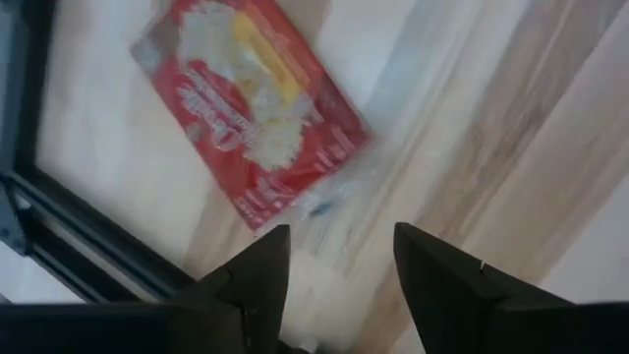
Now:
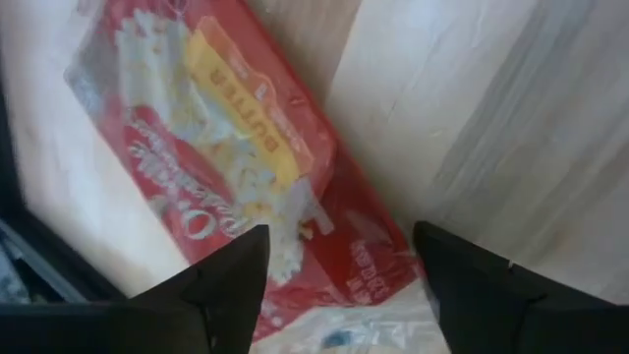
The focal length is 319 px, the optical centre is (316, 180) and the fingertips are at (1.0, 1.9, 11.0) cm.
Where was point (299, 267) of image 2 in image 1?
[299, 151]
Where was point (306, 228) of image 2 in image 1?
[306, 120]
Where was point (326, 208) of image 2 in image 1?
[317, 108]
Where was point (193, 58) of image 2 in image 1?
[238, 28]
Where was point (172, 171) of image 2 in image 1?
[211, 102]
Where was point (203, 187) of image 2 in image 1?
[234, 110]
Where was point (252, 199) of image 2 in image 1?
[267, 116]
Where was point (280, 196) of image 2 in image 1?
[287, 108]
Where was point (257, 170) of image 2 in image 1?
[272, 97]
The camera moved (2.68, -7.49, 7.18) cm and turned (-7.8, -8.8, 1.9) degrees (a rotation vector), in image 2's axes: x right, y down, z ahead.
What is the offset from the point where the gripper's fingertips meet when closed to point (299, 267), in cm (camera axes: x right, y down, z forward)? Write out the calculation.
Same point in image 1: (299, 151)
Lens distortion: small
Without the rotation = (299, 151) rotated by (7.8, 8.8, -1.9) degrees = (347, 106)
Shift in y = 106 - 267 = -161 px
Pixels from centre = 106 - 180 = -74 px
Depth = (focal length × move down - pixels from centre × move ahead) / shift = (319 × (-7.49) - (-74) × 7.18) / (-161) = (-2389.31 - (-531.32)) / (-161) = -1857.99 / (-161) = 11.5 cm
Right of the camera = (x - centre x) × depth / focal length = (299 - 316) × 11.5 / 319 = -0.6 cm
Down from the camera = (y - centre y) × depth / focal length = (267 - 180) × 11.5 / 319 = 3.1 cm
Offset = (right, down, depth) - fingertips = (-0.6, 3.1, 11.5) - (1.0, 1.9, 11.0) = (-1.6, 1.2, 0.5) cm
Would closing now pinch that exact spot? maybe
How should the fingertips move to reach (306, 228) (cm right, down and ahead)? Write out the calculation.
Same point in image 1: (306, 120)
Lens distortion: small
Without the rotation = (306, 120) rotated by (7.8, 8.8, -1.9) degrees = (353, 72)
Shift in y = 72 - 228 = -156 px
Pixels from centre = 72 - 180 = -108 px
Depth = (focal length × move down - pixels from centre × move ahead) / shift = (319 × (-7.49) - (-108) × 7.18) / (-156) = (-2389.31 - (-775.44)) / (-156) = -1613.87 / (-156) = 10.3 cm
Right of the camera = (x - centre x) × depth / focal length = (306 - 316) × 10.3 / 319 = -0.3 cm
Down from the camera = (y - centre y) × depth / focal length = (228 - 180) × 10.3 / 319 = 1.5 cm
Offset = (right, down, depth) - fingertips = (-0.3, 1.5, 10.3) - (1.0, 1.9, 11.0) = (-1.3, -0.4, -0.7) cm
Would closing now pinch that exact spot? yes
